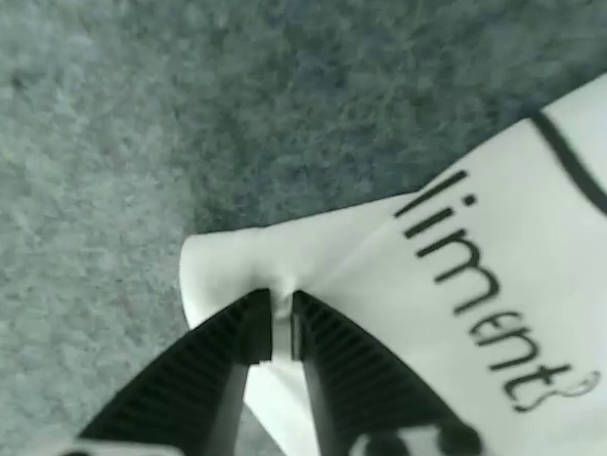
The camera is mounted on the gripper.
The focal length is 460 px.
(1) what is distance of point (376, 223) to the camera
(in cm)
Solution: Point (376, 223) sits 11.7 centimeters from the camera.
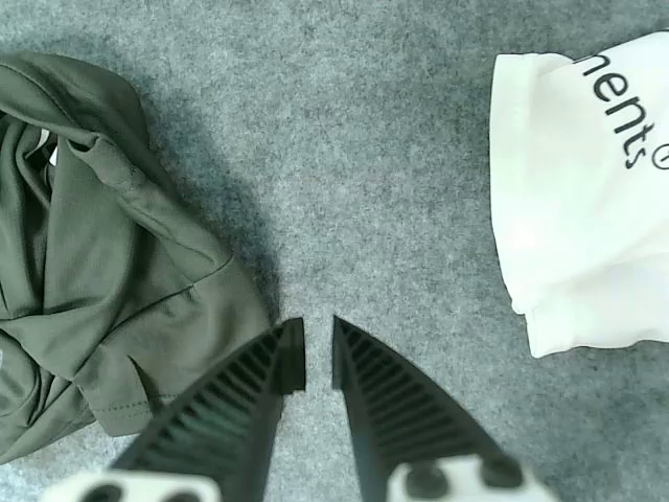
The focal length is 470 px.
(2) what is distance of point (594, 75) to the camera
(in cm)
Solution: Point (594, 75) sits 21.2 centimeters from the camera.
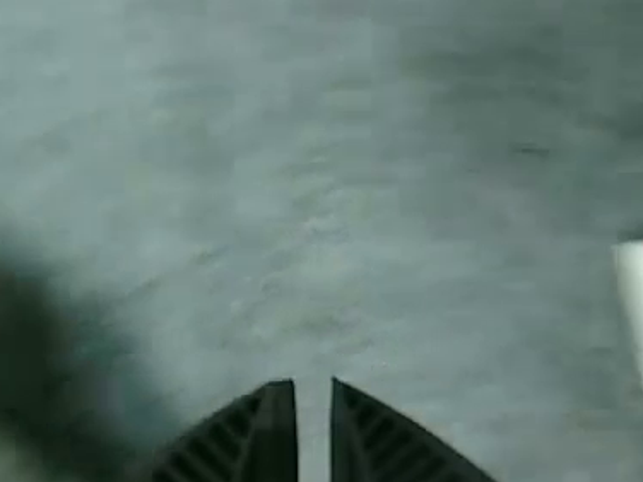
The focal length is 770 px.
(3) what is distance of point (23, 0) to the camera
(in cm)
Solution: Point (23, 0) sits 25.2 centimeters from the camera.
